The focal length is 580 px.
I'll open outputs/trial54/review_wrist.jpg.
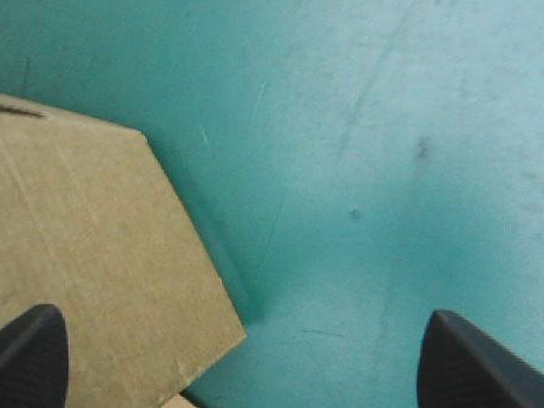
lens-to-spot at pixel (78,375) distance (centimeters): 14.7
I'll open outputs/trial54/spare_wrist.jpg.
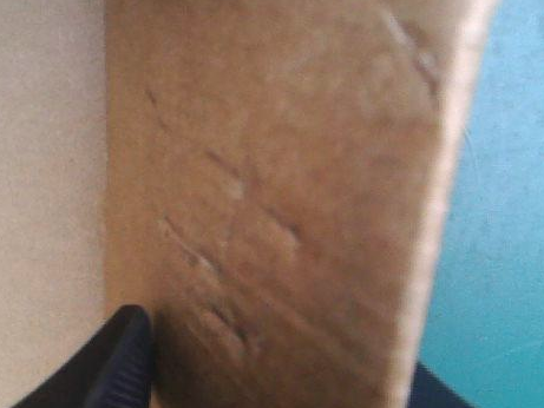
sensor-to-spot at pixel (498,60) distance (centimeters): 15.9
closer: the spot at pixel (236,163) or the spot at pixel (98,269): spot at pixel (236,163)
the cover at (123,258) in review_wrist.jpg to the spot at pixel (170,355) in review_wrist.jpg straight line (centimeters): 3.6
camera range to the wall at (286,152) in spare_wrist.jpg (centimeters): 8.0
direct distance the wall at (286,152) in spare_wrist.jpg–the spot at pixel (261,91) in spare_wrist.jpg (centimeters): 1.0
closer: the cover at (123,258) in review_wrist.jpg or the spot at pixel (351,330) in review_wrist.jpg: cover at (123,258) in review_wrist.jpg
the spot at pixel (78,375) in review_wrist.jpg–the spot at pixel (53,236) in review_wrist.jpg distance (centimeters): 4.2
